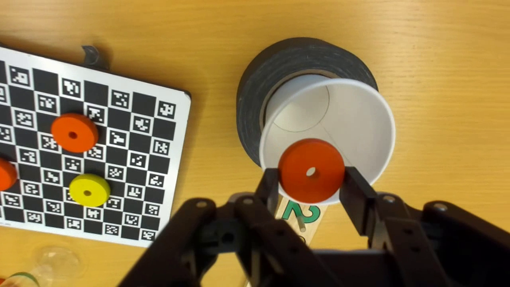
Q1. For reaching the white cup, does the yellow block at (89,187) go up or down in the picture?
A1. up

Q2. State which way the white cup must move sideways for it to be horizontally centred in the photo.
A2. left

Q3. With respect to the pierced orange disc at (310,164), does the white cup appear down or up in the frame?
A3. up

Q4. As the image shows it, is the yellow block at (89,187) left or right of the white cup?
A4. left

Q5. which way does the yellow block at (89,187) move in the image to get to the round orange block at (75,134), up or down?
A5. up

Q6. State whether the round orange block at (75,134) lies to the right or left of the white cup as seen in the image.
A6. left

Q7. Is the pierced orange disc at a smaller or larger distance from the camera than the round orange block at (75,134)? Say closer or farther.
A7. closer

